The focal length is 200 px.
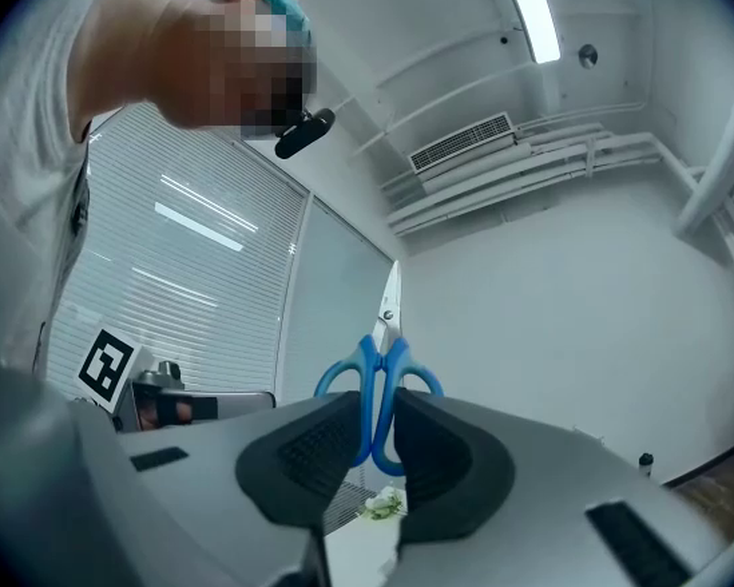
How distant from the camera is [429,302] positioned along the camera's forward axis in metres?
1.885

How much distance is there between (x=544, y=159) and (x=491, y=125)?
1.671 ft

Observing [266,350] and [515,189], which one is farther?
[515,189]

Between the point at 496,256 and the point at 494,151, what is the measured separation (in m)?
0.889

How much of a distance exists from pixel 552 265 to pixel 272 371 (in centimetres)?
203.1

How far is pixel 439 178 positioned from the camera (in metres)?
1.525

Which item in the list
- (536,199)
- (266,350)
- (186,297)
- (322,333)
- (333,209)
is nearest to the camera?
(186,297)

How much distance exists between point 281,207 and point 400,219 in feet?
4.068

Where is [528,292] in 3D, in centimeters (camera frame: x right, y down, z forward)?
(128.4, -1.3, 134.3)

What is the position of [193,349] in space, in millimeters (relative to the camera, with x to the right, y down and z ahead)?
(-611, 195, 575)

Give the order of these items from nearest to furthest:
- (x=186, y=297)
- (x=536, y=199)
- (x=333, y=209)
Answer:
(x=186, y=297) → (x=333, y=209) → (x=536, y=199)

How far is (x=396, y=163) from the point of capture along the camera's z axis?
1.977 meters

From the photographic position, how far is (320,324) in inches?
40.50

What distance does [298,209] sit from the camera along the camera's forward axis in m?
1.085

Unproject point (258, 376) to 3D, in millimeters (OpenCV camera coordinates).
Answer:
(-435, 330, 725)

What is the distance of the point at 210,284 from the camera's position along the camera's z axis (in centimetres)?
66.9

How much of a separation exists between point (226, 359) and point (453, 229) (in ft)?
7.138

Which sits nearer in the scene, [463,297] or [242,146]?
[242,146]

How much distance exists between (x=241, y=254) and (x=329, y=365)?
67.8cm

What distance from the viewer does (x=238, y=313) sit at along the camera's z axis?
2.397 ft

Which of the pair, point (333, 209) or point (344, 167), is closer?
point (333, 209)

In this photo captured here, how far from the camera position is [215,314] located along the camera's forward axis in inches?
26.07

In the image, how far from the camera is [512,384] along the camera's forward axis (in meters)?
1.206
